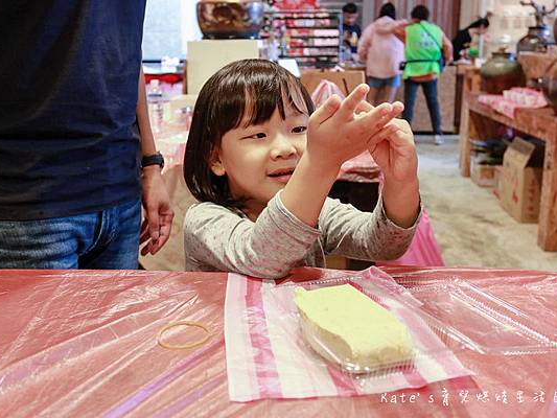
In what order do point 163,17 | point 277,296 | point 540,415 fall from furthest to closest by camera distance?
point 163,17 → point 277,296 → point 540,415

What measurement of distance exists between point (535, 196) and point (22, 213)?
3506 millimetres

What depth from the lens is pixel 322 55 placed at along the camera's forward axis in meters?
5.65

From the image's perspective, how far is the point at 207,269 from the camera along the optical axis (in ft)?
3.49

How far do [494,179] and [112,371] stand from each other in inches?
181

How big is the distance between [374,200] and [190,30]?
3.30 metres

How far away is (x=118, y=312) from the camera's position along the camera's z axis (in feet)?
2.44

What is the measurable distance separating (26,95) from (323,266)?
1.95 feet

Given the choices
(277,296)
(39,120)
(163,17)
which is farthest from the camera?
(163,17)

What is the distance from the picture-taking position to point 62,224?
42.3 inches

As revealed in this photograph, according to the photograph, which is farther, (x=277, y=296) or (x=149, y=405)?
(x=277, y=296)

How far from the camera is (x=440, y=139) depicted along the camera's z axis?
7.03 metres

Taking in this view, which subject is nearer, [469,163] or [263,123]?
[263,123]

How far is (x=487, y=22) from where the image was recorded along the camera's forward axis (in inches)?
288

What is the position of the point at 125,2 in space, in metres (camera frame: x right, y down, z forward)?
(-0.27, -0.36, 1.13)

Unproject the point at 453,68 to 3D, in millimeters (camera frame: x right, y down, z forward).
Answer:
(2003, -1613, 7379)

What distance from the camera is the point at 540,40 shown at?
513cm

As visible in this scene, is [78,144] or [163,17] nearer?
[78,144]

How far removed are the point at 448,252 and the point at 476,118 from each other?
220cm

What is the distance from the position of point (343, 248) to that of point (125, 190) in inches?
16.1

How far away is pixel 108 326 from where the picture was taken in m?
0.71

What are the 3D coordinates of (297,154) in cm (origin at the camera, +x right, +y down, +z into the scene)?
(3, -9, 110)

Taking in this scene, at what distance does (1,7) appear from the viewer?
99cm
